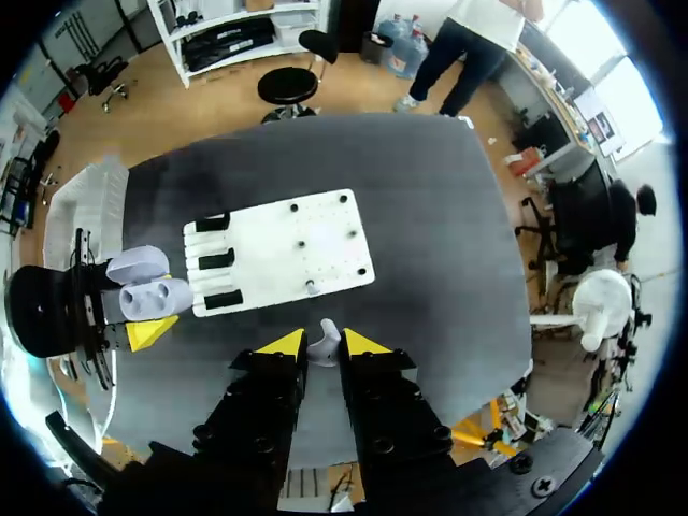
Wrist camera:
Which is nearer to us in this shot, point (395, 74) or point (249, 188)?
point (249, 188)

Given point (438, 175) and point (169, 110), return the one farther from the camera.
point (169, 110)

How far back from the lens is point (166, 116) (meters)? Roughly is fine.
1.21 m

